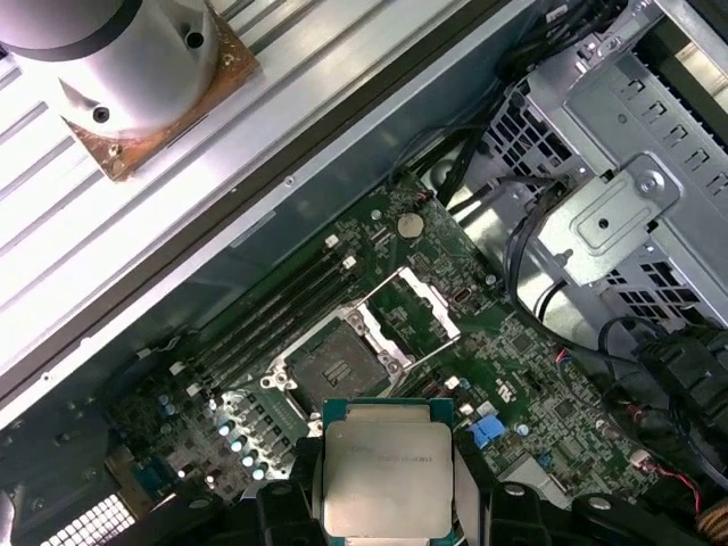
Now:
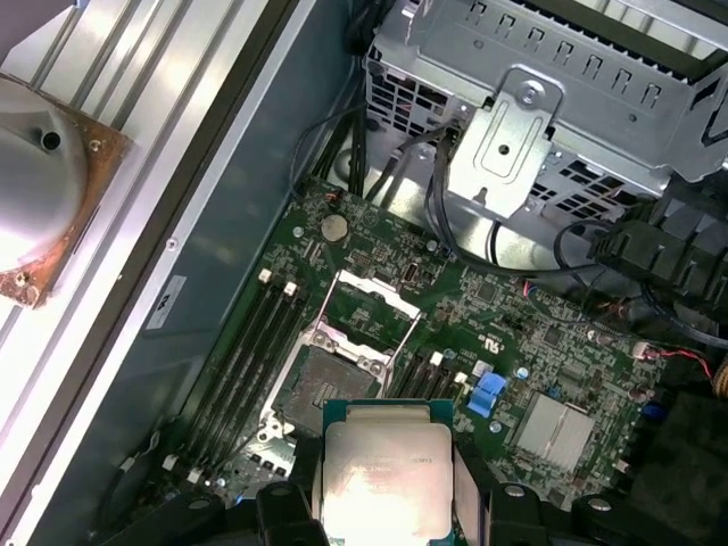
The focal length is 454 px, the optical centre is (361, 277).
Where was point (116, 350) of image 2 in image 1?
[202, 253]
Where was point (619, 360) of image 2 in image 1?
[615, 458]
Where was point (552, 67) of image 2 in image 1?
[680, 168]
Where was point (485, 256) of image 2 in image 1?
[533, 309]
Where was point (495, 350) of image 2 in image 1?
[506, 399]
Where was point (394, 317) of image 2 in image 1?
[428, 329]
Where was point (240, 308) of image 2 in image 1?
[295, 260]
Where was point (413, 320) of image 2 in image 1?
[449, 339]
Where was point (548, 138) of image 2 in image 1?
[648, 230]
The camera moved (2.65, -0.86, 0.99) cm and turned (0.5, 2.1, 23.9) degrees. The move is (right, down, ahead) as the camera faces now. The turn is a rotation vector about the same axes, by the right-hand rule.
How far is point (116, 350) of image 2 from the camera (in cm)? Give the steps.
In image 1: (202, 253)
Lens distortion: small
Corrected for the turn = (202, 253) rotated by (-0.5, -2.1, -23.9) degrees = (188, 327)
Disparity in x = 188 − 116 = 72 px
Pixels from centre = 188 − 361 = -173 px
Depth = (focal length × move right − pixels from centre × move ahead) / disparity = (454 × 2.65 − (-173) × 0.99) / 72 = (1203.1 − (-171.27)) / 72 = 1374.37 / 72 = 19.1 cm
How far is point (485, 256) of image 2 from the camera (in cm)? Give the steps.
In image 1: (533, 309)
Lens distortion: small
Corrected for the turn = (533, 309) rotated by (-0.5, -2.1, -23.9) degrees = (514, 244)
Disparity in x = 514 − 485 = 29 px
Pixels from centre = 514 − 361 = 153 px
Depth = (focal length × move right − pixels from centre × move ahead) / disparity = (454 × 2.65 − 153 × 0.99) / 29 = (1203.1 − 151.47) / 29 = 1051.63 / 29 = 36.3 cm
